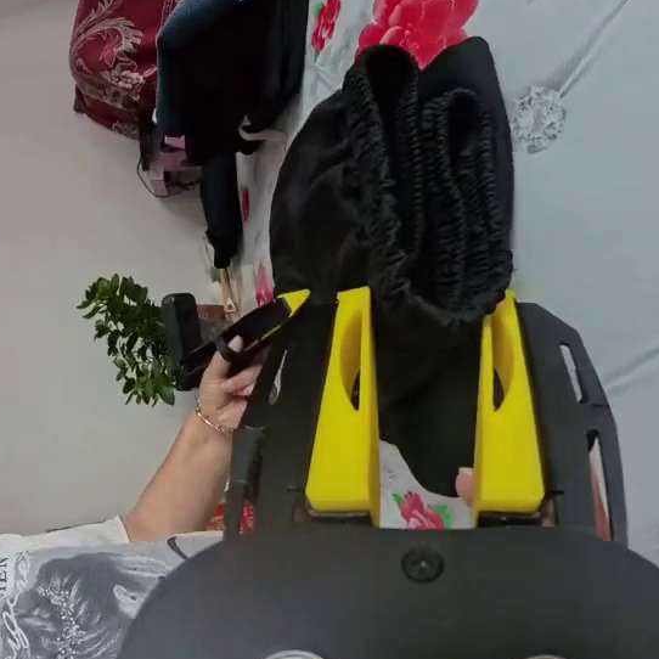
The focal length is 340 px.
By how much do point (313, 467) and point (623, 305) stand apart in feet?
0.398

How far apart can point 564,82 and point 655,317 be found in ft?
0.343

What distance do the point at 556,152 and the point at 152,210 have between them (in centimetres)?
143.6

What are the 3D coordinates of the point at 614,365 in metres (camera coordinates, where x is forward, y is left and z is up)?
(0.102, -0.110, -0.017)

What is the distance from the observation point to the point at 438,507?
24.7cm

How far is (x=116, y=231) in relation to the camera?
118.9cm

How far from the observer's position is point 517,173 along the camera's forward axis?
129 mm

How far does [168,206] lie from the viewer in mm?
1255

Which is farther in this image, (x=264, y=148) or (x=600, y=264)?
(x=264, y=148)

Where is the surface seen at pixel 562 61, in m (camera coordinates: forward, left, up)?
(0.091, -0.091, 0.113)

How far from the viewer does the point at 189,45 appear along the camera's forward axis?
317mm

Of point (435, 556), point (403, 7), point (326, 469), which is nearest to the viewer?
point (435, 556)

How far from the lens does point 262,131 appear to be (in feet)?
1.569

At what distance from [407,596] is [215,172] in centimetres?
89.1

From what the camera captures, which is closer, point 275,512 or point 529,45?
point 275,512

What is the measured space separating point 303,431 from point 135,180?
1.488m

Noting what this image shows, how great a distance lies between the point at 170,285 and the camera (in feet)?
4.303

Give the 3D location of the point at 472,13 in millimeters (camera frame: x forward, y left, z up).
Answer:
(124, -68, 173)

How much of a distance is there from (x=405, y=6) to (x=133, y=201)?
4.433 feet

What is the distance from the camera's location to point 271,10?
0.309 m

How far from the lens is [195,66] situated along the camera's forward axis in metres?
0.351

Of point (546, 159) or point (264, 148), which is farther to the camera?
point (264, 148)

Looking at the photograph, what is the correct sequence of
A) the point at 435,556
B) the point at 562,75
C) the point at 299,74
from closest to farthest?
1. the point at 435,556
2. the point at 562,75
3. the point at 299,74
